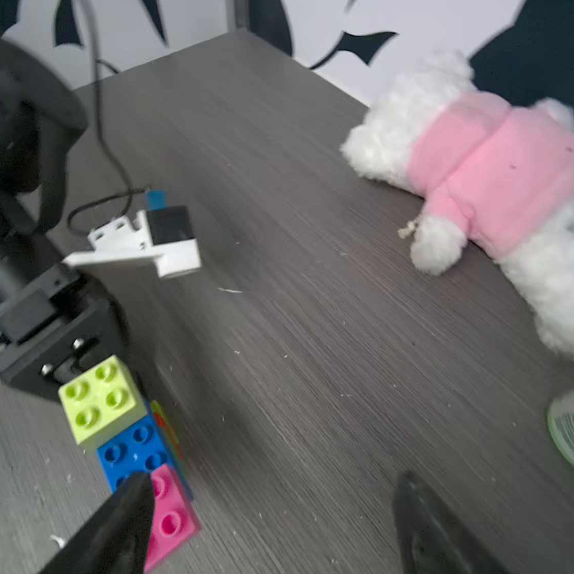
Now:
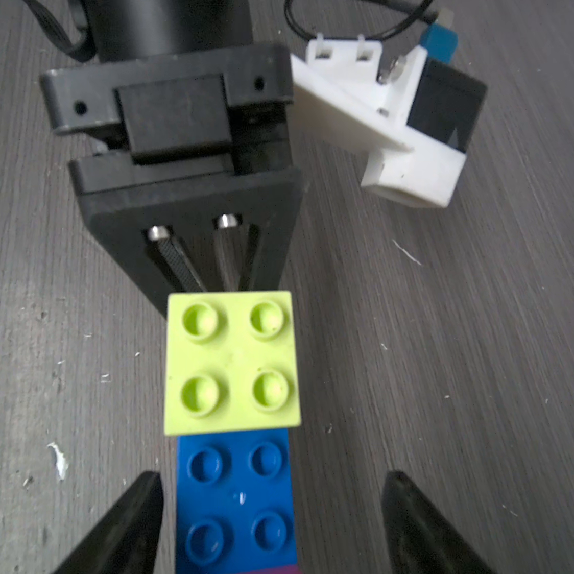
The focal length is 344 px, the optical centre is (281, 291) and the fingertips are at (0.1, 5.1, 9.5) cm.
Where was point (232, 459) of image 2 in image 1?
[125, 444]
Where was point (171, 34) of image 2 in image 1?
[14, 280]
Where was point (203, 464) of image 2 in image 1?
[112, 453]
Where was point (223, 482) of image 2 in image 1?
[125, 455]
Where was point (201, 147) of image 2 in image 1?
[45, 321]
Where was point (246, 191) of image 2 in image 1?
[78, 325]
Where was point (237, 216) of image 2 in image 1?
[82, 337]
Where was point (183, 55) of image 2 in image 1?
[22, 289]
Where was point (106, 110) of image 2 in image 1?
out of view
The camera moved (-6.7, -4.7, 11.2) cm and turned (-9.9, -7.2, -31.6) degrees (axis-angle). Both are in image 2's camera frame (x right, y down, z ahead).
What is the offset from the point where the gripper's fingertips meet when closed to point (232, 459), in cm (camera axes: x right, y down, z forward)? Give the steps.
Same point in image 1: (125, 444)
Lens distortion: small
Without the rotation = (125, 444) rotated by (9.9, 7.2, 31.6) degrees = (142, 292)
Disparity in y = 292 − 459 = -167 px
Pixels from centre = 292 − 291 = 1 px
Depth = (focal length × move down − pixels from centre × move ahead) / disparity = (344 × (-4.7) − 1 × 11.2) / (-167) = (-1616.8 − 11.2) / (-167) = -1628 / (-167) = 9.7 cm
Right of the camera ≈ -1.4 cm
Down from the camera ≈ 4.4 cm
Offset = (right, down, depth) − fingertips = (-1.4, 4.4, 9.7) − (0.1, 5.1, 9.5) = (-1.5, -0.7, 0.2) cm
Between the fingers? yes
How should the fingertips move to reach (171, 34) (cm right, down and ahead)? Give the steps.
Same point in image 1: (14, 280)
Lens distortion: small, but non-square pixels can throw off triangulation
Estimated depth ≈ 10.5 cm
Right of the camera ≈ -3.4 cm
Down from the camera ≈ -7.3 cm
Offset = (right, down, depth) − fingertips = (-3.4, -7.3, 10.5) − (0.1, 5.1, 9.5) = (-3.5, -12.4, 1.0) cm
Between the fingers? no
